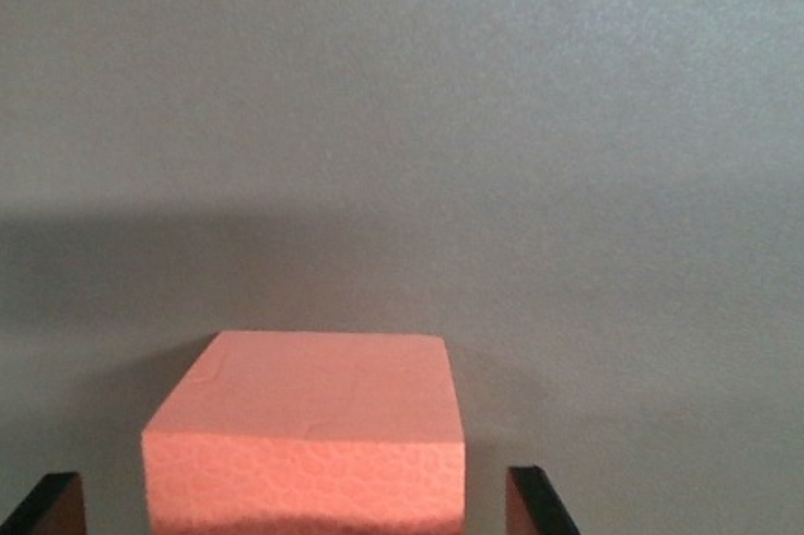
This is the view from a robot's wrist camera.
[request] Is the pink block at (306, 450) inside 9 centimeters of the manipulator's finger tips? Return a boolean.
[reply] True
